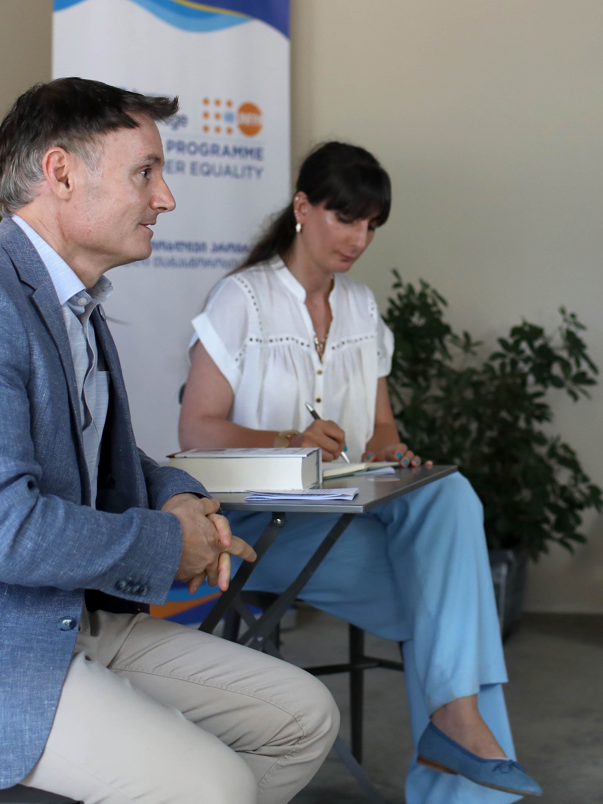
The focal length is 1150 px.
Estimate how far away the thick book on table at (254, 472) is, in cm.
183.2
